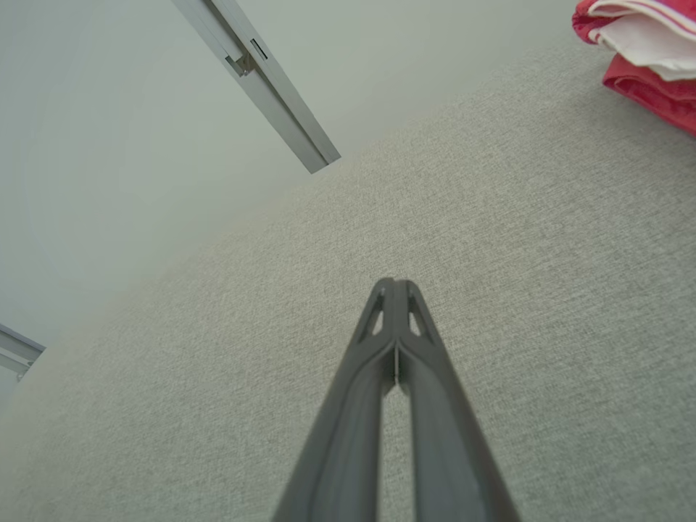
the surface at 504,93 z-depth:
302 millimetres
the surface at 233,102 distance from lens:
671 millimetres
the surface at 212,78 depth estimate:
644 millimetres
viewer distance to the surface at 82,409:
348 millimetres
